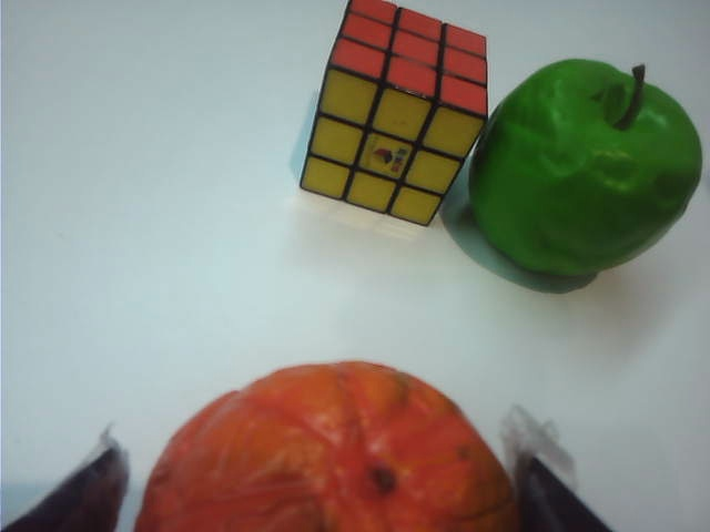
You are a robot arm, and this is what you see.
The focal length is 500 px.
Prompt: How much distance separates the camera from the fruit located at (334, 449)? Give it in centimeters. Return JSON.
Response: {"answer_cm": 8.8}

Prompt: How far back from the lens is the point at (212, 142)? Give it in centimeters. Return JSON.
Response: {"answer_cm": 20.7}

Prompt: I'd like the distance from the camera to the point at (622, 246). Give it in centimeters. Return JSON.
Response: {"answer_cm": 17.7}

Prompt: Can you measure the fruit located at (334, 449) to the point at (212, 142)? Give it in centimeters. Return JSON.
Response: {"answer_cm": 15.6}

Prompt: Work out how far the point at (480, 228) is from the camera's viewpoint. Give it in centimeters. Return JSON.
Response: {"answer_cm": 20.7}

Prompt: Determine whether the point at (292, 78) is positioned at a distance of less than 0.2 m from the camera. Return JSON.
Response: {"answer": false}

